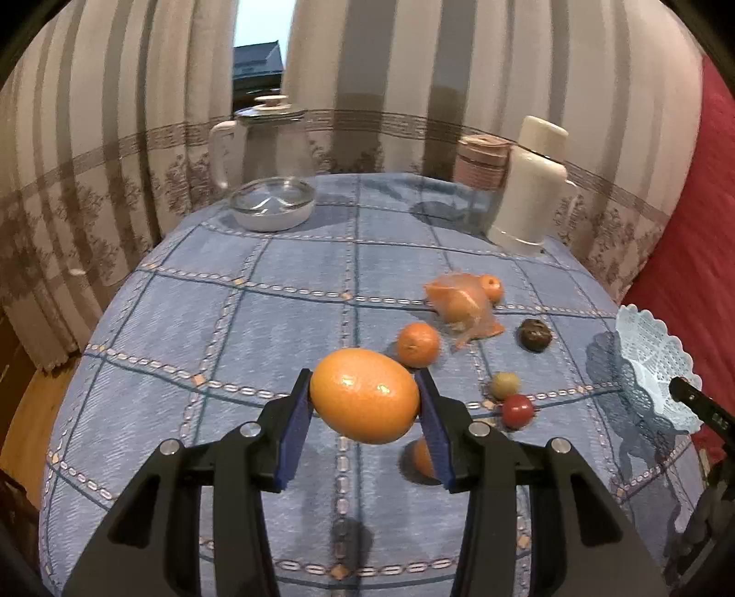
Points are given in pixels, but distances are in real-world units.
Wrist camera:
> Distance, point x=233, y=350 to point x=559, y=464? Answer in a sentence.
The segment joining point x=233, y=350 and point x=559, y=464 has a length of 0.255 m.
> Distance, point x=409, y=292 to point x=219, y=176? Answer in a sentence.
The segment joining point x=409, y=292 and point x=219, y=176 has a length of 0.396 m.
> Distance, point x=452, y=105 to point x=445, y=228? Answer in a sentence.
The segment joining point x=452, y=105 and point x=445, y=228 has a length of 0.308 m.
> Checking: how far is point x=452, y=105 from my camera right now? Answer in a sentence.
Relative to the camera, point x=452, y=105 sits at a depth of 0.493 m.
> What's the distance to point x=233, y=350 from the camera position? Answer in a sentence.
The distance from the camera to point x=233, y=350 is 0.239 m.
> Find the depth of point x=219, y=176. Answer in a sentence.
As far as I can tell, point x=219, y=176 is 0.429 m from the camera.
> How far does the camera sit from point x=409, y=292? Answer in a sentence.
From where the picture was taken, point x=409, y=292 is about 0.329 m away.
